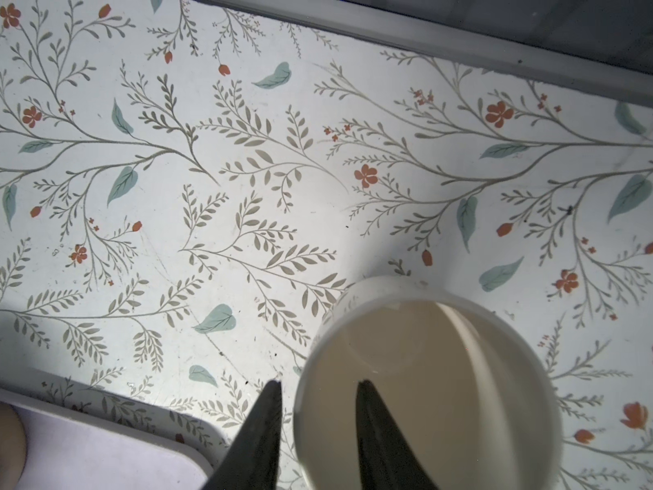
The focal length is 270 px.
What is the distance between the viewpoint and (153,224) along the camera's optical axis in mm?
199

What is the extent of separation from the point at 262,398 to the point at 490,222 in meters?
0.171

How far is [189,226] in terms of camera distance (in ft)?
0.647

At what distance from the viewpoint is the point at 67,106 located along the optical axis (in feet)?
0.662

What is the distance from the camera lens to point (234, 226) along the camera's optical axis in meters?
0.195

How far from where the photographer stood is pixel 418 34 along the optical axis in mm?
191

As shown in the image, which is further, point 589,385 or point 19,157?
point 19,157

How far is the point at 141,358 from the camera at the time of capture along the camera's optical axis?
202 mm

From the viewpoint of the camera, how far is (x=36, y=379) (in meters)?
0.208

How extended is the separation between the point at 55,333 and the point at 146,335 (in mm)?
75

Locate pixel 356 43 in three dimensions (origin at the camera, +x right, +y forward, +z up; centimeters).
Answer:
(2.0, 18.6, 12.9)

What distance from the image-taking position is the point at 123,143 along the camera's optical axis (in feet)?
0.654

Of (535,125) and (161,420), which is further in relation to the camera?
(161,420)

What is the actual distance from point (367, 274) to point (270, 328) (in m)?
0.077

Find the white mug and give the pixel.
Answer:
(451, 359)

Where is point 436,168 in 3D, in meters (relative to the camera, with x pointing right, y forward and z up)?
(0.073, 0.184, 0.048)

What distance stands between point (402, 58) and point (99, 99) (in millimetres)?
223
